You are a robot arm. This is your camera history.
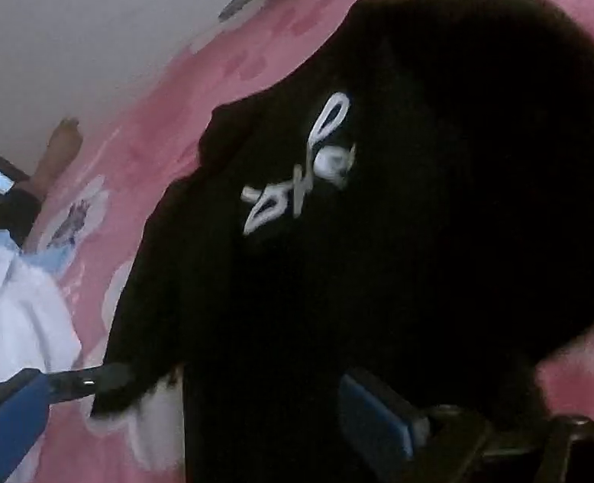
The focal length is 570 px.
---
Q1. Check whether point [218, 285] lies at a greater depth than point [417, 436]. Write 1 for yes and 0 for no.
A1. 1

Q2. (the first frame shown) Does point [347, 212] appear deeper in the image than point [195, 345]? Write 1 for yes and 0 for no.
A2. 0

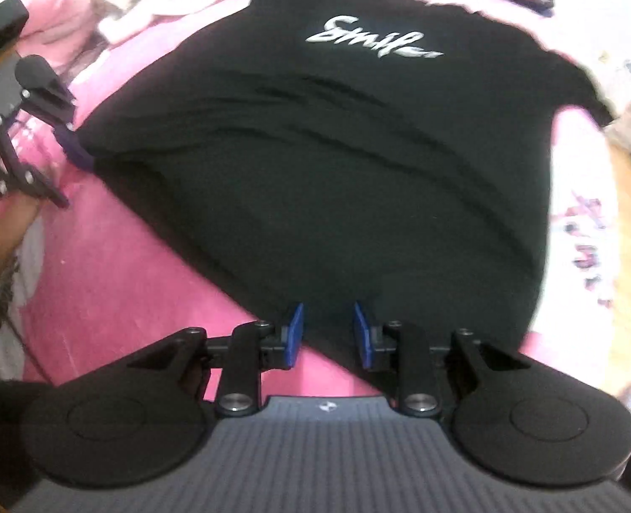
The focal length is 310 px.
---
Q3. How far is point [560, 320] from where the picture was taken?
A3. Roughly 0.153 meters.

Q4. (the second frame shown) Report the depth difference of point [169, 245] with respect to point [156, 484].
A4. 0.160 meters behind.

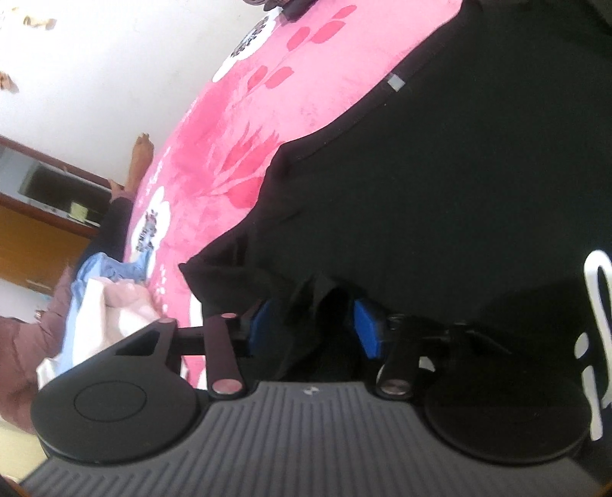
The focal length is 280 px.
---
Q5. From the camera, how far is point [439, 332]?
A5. Close to 0.084 meters.

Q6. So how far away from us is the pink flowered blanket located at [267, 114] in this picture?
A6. I'd estimate 0.273 meters.

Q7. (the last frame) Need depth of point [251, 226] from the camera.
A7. About 0.218 meters.

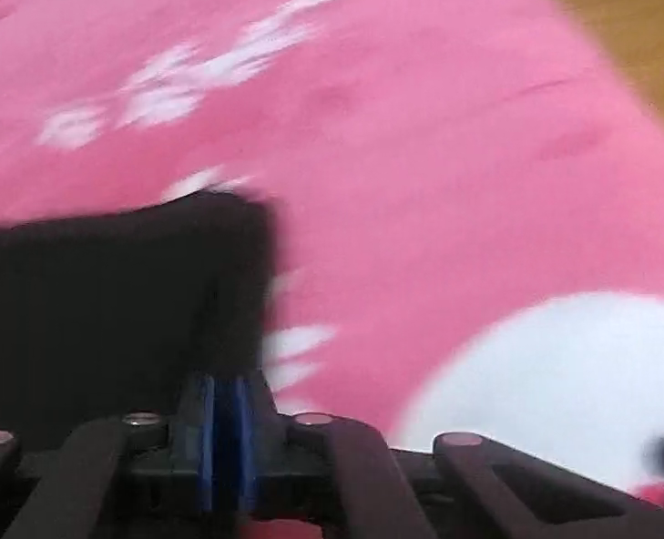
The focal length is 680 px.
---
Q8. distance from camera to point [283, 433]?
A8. Close to 0.102 meters.

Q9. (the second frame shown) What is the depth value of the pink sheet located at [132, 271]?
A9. About 0.187 meters from the camera.

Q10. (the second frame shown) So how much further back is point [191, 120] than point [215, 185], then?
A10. It's 0.038 meters farther away.

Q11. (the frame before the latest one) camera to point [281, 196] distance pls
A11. I'd say 0.205 meters.

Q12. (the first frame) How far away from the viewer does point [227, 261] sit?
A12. I'd estimate 0.375 meters.

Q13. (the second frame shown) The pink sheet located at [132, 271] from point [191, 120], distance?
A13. Roughly 0.151 meters.

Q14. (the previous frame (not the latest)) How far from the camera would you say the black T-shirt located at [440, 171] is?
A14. 0.125 meters, roughly.

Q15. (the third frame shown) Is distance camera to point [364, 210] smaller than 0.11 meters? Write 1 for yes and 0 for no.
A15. 0

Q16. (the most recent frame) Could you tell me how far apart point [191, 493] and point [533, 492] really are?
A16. I get 0.046 meters.

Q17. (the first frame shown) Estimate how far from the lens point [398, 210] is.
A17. It's 0.269 meters away.

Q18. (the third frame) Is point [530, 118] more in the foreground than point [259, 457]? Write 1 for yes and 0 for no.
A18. 0

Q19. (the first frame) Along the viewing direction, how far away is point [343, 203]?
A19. About 0.308 meters.

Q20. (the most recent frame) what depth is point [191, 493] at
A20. Around 0.090 meters.

